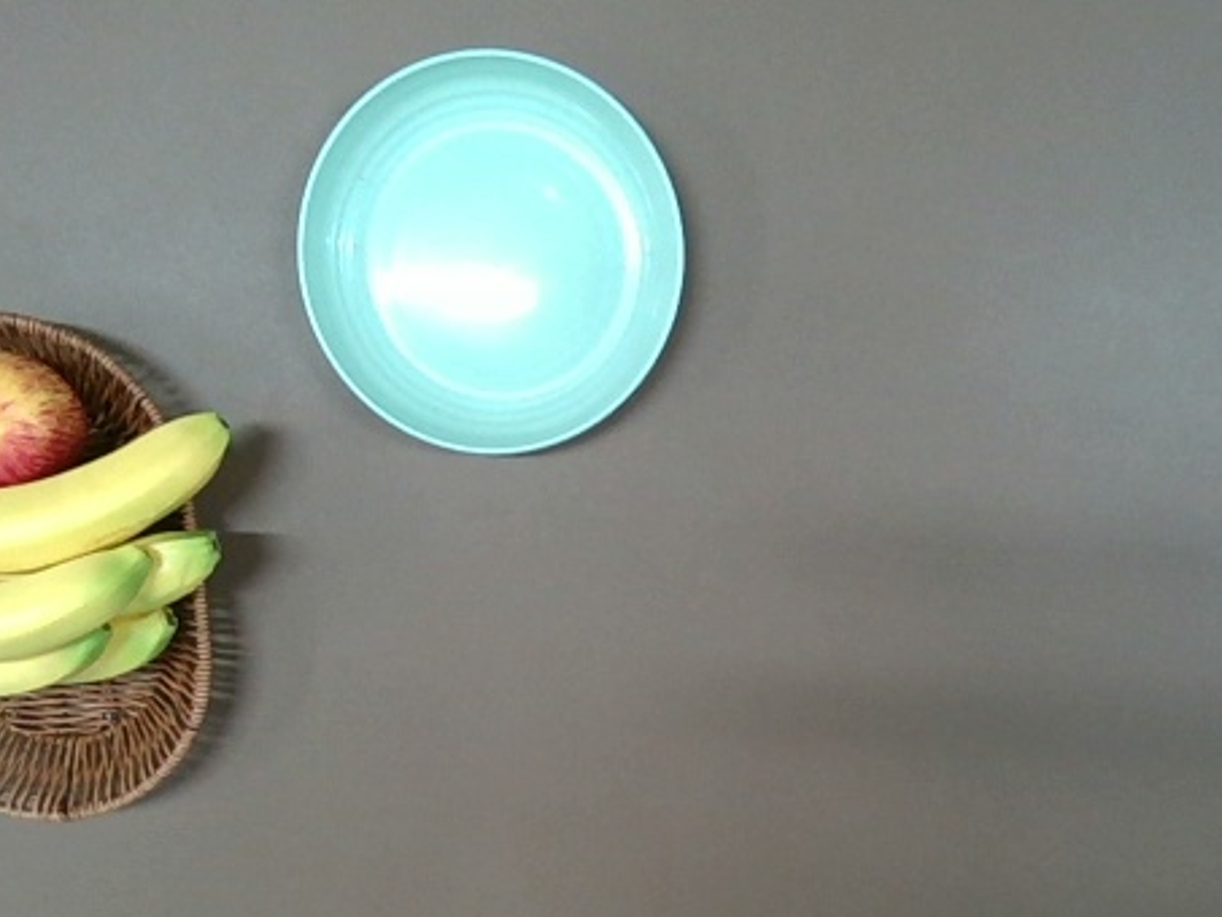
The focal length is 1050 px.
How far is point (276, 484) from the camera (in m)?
0.582
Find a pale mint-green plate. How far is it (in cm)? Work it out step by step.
Location: (489, 252)
Edge pixels: (492, 49), (492, 454)
Size in pixels = 454 - 49 = 405 px
Physical size ≈ 19.8 cm
Depth = focal length * physical size / size in pixels = 1050 * 19.8 / 405 = 51.3 cm
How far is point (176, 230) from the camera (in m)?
0.554
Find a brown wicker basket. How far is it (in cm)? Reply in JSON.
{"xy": [28, 743], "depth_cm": 60.2}
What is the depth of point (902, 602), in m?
0.591
